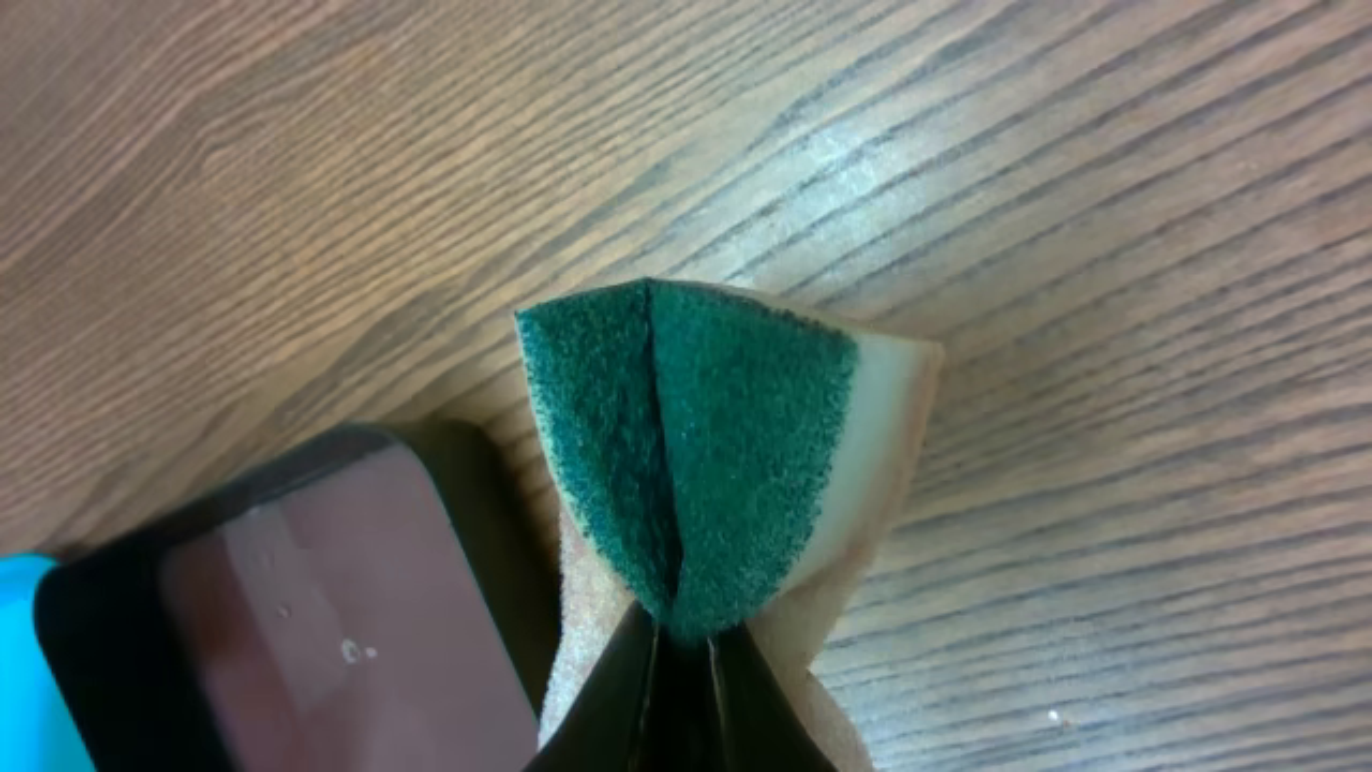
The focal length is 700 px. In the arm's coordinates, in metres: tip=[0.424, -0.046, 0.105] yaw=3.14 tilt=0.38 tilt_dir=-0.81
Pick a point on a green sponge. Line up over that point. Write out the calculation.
Green sponge: pixel (697, 387)
Where the gripper would land: (678, 638)
Error right in the picture ≈ 0.004 m
Error up in the picture ≈ 0.035 m
Picture right, in the arm's axes = (cos(yaw), sin(yaw)) = (cos(3.14), sin(3.14)) = (-1.000, 0.002)
Picture up, in the arm's axes = (-sin(yaw), cos(yaw)) = (-0.002, -1.000)
Move = error right * picture right + error up * picture up = 0.004 * (-1.000, 0.002) + 0.035 * (-0.002, -1.000) = (-0.004, -0.035) m
Target = tip + move = (0.424, -0.046) + (-0.004, -0.035) = (0.420, -0.081) m
Length of the move = sqrt((-0.004)^2 + (-0.035)^2) = 0.035 m
Lined up to begin with (within 0.02 m)? 0.035 >= 0.02, so no
